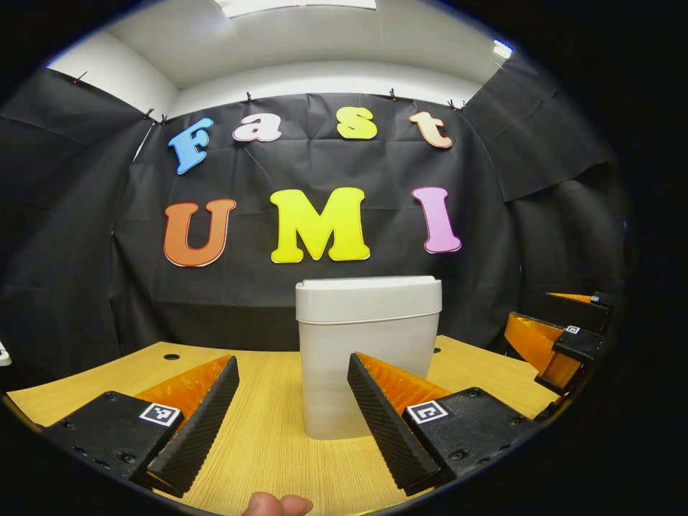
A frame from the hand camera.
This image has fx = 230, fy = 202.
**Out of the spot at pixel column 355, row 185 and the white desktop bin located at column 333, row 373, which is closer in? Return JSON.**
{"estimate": "white desktop bin located at column 333, row 373"}

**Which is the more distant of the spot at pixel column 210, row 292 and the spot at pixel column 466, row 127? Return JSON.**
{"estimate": "spot at pixel column 466, row 127"}

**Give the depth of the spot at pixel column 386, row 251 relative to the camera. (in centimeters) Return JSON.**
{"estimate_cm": 77.0}

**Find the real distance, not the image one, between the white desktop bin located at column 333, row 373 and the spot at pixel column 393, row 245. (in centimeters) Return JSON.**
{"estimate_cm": 60.4}

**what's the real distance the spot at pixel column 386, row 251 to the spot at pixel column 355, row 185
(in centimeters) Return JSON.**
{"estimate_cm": 29.2}

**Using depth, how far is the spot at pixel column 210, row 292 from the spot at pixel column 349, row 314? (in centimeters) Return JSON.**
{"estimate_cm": 61.2}

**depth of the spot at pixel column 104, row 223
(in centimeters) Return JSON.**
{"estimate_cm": 49.2}

